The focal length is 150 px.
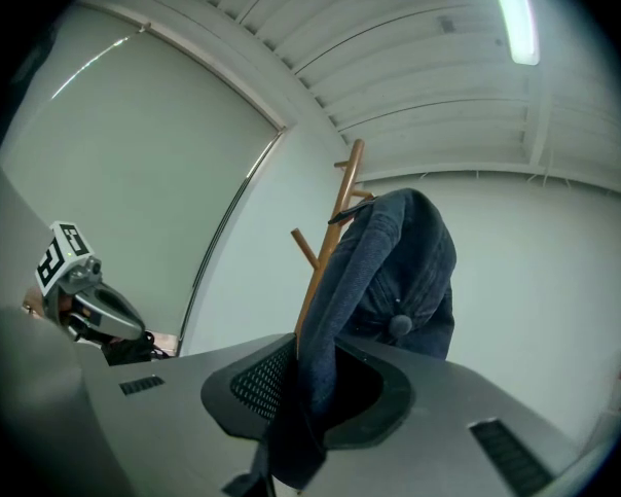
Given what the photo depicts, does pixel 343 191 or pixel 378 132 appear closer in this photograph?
pixel 343 191

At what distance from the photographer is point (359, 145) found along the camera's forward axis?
0.408 meters

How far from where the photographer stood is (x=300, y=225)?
1261 mm

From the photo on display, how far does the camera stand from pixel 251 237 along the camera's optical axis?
3.226 ft

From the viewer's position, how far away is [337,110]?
3.898 ft

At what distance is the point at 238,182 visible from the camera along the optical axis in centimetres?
110.1

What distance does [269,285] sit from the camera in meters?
1.092

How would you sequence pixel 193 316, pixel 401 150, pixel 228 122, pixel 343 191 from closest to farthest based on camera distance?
pixel 343 191, pixel 193 316, pixel 228 122, pixel 401 150

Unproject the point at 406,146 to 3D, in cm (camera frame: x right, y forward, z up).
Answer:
(94.4, 124.1, 102.3)

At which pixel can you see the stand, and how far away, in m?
[332,231], 0.337 m

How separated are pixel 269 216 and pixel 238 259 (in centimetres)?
36.6

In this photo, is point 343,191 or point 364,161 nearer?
point 343,191

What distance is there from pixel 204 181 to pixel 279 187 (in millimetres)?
545

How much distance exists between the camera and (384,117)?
1.085 meters

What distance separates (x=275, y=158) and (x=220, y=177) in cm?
42.4

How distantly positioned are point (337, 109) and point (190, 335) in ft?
7.032

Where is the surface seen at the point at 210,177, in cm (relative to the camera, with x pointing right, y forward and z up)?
(-72.0, 96.2, 51.3)

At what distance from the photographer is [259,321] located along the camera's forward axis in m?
1.038

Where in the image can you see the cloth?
[393,262]
